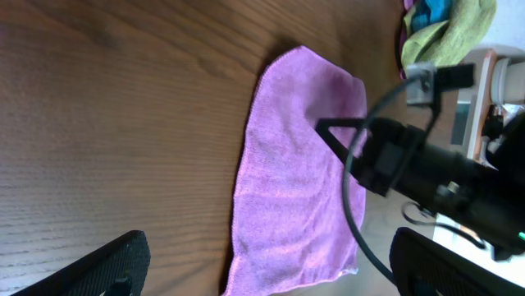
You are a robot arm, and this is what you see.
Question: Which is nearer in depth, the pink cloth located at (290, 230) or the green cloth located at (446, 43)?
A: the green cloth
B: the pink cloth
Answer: B

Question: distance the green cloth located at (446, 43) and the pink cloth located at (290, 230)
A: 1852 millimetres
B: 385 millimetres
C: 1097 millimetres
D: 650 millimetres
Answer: B

